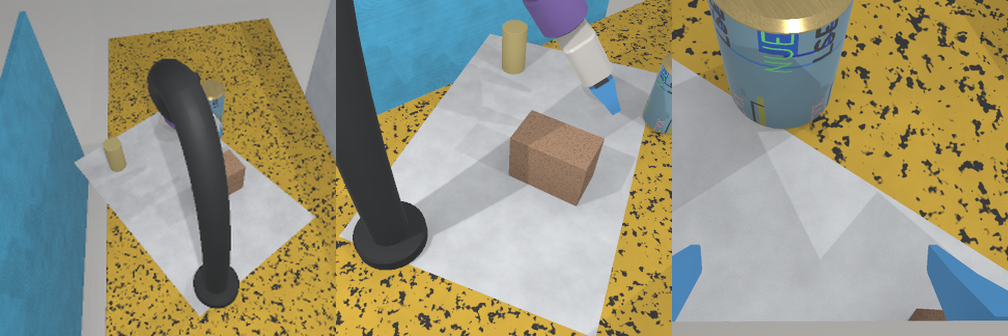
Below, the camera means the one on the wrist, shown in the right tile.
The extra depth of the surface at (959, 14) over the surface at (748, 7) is 161 millimetres.
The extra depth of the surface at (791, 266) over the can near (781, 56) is 54 millimetres.
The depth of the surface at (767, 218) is 247 millimetres.
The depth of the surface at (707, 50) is 282 millimetres.
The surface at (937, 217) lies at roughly 264 millimetres from the camera.
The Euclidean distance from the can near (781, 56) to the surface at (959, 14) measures 209 millimetres.
